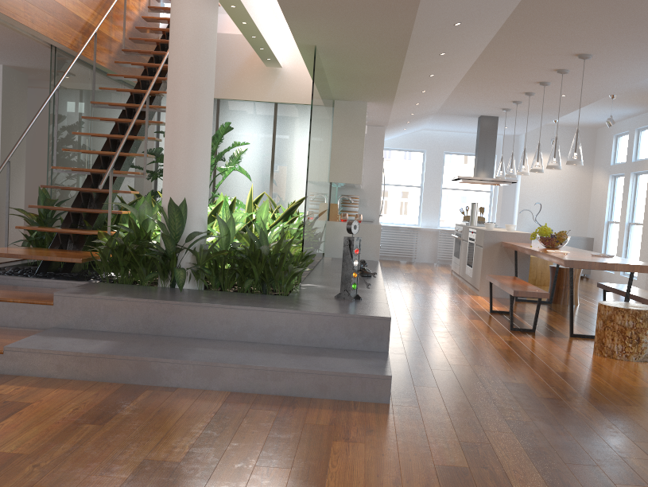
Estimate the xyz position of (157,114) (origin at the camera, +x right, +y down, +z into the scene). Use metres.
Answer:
(-2.17, -1.67, 9.32)

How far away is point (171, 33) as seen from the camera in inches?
196

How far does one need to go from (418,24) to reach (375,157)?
246 inches

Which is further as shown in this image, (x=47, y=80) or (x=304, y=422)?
(x=47, y=80)

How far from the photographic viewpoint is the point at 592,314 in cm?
775

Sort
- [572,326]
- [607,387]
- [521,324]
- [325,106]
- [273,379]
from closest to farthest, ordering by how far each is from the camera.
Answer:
[273,379], [607,387], [572,326], [521,324], [325,106]

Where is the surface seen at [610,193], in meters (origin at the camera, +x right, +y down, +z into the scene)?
(4.90, -0.85, 11.96)

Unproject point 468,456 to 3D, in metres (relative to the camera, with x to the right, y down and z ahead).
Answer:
(0.62, 0.92, 2.99)

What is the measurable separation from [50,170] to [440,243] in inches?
333

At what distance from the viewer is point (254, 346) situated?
423 cm

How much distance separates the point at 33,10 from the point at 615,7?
4.49 meters

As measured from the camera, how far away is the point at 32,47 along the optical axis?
7.06 metres

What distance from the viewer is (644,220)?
33.7ft

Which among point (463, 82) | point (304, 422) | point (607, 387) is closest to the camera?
point (304, 422)

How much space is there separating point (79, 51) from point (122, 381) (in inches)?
156

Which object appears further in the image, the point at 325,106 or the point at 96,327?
the point at 325,106

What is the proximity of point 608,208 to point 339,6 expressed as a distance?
352 inches

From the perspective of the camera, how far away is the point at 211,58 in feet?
16.4

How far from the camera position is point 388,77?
679cm

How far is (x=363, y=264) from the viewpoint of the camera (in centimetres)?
666

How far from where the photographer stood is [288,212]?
594cm

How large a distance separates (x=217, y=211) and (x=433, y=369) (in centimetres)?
236

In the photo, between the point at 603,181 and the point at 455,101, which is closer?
the point at 455,101
